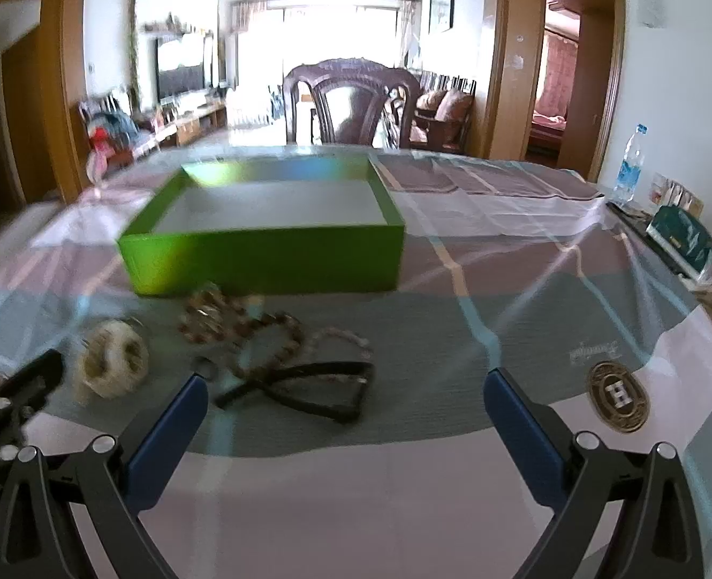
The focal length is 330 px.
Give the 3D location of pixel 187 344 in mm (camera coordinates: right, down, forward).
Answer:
(-146, 49, 258)

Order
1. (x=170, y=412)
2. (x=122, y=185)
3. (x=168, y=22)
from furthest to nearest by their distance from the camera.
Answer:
(x=168, y=22)
(x=122, y=185)
(x=170, y=412)

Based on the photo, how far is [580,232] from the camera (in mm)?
468

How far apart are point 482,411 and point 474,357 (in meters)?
0.054

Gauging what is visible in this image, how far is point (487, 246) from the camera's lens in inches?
16.20

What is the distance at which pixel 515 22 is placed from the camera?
1.440m

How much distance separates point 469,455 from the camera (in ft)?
0.640

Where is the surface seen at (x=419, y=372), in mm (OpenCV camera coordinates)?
(51, 66, 253)

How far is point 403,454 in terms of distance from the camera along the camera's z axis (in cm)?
19.8

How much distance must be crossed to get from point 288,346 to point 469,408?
0.151 m

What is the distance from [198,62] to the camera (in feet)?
12.255

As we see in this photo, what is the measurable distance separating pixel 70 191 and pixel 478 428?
12.222ft

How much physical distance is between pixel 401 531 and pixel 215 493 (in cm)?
11.6

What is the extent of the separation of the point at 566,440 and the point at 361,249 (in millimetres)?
246

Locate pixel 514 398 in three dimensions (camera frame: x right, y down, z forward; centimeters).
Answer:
(4.7, 3.2, 8.6)

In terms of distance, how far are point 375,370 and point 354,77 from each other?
0.996 meters

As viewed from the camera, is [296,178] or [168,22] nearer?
[296,178]

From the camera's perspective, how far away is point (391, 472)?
0.615ft

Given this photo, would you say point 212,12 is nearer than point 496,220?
No

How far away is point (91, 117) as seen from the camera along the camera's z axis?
1.978m

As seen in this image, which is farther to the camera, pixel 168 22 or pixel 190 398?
pixel 168 22

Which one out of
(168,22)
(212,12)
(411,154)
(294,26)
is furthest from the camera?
(294,26)

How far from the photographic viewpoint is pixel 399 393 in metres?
0.238
